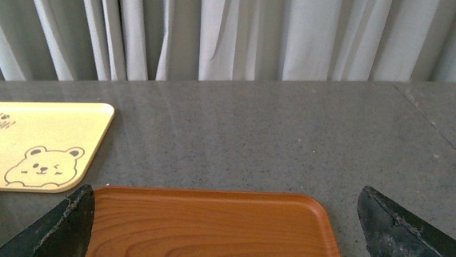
How far forward until the jaws are level with the wooden tray seen at [170, 250]?
15.7 cm.
how much to nudge the hand left or right for the wooden tray seen at [170, 250]
Left: 4.1 cm.
